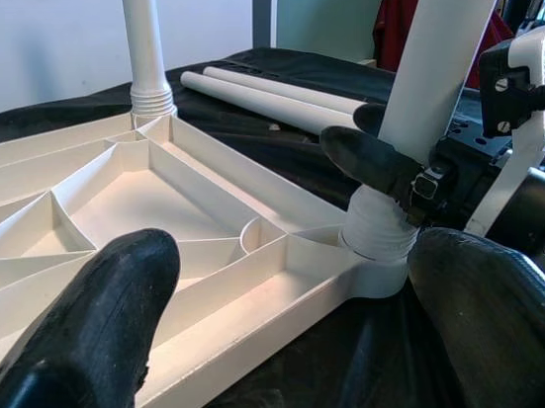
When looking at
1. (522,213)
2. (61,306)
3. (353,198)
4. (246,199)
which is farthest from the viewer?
(246,199)

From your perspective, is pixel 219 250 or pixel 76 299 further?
pixel 219 250

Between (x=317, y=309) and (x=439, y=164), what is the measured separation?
0.326 feet

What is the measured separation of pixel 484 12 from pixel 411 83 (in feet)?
0.13

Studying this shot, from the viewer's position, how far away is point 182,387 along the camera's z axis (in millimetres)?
163

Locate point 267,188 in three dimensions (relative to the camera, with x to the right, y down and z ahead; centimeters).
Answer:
(-0.4, -1.3, 32.4)

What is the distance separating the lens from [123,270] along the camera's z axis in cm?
7.2

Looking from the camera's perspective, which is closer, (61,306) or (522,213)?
(61,306)

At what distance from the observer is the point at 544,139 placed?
0.558 ft

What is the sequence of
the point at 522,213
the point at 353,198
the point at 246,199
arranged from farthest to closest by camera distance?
the point at 246,199 → the point at 353,198 → the point at 522,213

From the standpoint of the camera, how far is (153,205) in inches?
12.62

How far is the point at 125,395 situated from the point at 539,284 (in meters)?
0.07

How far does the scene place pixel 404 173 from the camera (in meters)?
0.20

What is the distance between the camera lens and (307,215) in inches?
11.52

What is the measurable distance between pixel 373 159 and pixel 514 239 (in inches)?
2.92

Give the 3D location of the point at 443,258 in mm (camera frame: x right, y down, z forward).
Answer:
(37, 12, 88)

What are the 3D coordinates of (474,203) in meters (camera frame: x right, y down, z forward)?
(0.097, 0.000, 0.194)

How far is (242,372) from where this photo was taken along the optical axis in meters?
0.19

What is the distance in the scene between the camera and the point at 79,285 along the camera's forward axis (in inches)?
2.64

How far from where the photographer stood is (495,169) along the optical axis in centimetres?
18.8

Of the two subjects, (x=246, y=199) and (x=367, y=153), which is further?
(x=246, y=199)

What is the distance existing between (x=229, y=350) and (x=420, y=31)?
170 millimetres

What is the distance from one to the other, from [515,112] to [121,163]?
1.012ft
